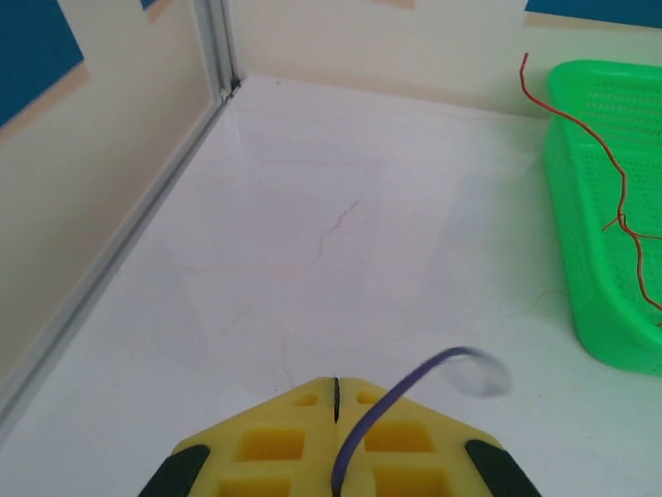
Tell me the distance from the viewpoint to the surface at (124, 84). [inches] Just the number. 16.7
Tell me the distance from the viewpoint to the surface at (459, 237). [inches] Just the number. 16.6
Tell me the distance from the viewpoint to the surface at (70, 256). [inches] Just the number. 15.5
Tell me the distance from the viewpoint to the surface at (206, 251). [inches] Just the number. 15.7
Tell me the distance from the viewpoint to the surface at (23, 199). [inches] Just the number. 13.0
